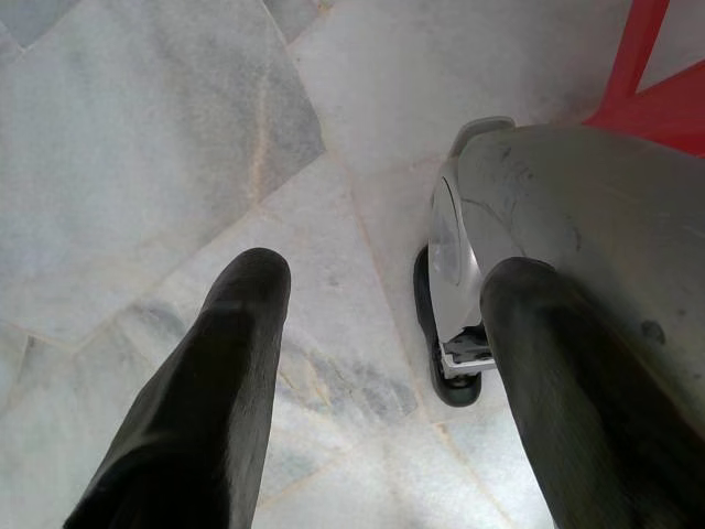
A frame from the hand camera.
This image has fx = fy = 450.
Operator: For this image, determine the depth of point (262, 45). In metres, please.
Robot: The camera sees point (262, 45) at a depth of 0.53 m.
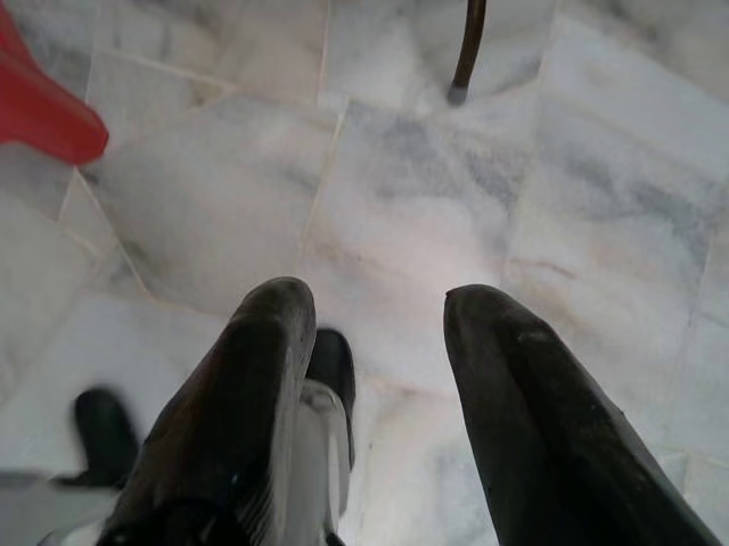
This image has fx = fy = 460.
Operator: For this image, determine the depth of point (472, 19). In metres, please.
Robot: The camera sees point (472, 19) at a depth of 0.53 m.
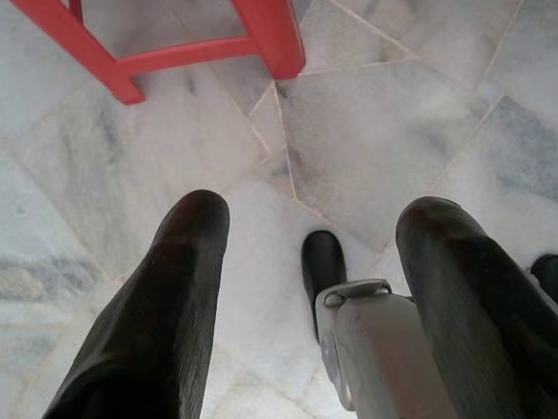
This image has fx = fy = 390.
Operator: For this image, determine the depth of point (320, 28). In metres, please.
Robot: The camera sees point (320, 28) at a depth of 0.66 m.
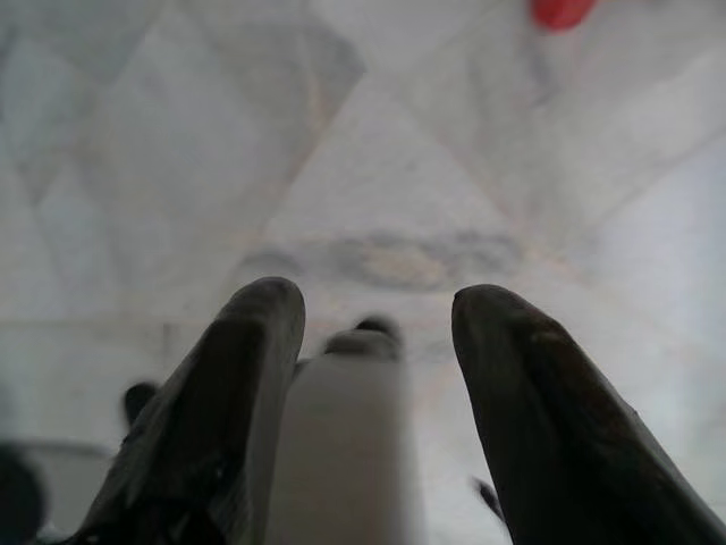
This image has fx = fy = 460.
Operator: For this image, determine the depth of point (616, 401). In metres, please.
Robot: The camera sees point (616, 401) at a depth of 0.06 m.
